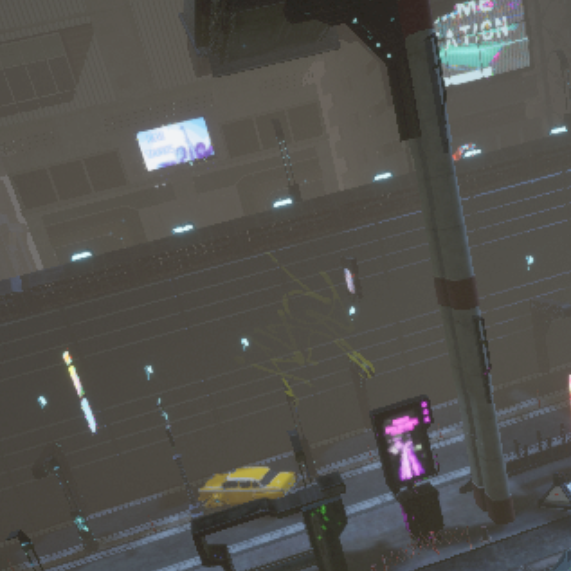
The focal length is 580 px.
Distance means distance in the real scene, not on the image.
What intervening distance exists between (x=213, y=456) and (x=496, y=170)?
24112mm

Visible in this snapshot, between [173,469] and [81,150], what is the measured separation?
25352 millimetres

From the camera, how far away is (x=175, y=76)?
46457 mm

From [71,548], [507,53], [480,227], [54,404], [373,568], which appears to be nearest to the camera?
[373,568]

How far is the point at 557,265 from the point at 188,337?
2322 centimetres

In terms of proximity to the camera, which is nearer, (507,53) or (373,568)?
(373,568)

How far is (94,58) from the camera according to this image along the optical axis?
45593 millimetres

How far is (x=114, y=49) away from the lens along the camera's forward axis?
1800 inches

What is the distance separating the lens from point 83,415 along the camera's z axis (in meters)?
32.5

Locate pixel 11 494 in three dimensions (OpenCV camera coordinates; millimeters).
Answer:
(-15623, 12092, 32262)

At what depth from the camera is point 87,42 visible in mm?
45921

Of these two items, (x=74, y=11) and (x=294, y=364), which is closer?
(x=294, y=364)

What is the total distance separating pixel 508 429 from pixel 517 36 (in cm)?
3026

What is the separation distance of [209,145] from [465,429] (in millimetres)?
31917

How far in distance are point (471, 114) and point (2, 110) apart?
1369 inches

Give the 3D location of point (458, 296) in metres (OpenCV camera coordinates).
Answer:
(6.18, 0.50, 20.41)

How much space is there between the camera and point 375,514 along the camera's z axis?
81.7ft

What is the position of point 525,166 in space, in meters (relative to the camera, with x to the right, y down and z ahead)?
(14.45, -6.84, 35.51)

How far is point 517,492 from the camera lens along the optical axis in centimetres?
2359

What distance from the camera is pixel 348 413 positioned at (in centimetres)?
3497

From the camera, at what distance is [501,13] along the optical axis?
4469 centimetres

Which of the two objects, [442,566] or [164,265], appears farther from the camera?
[164,265]

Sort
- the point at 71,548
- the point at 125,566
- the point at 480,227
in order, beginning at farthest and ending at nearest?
the point at 480,227, the point at 71,548, the point at 125,566
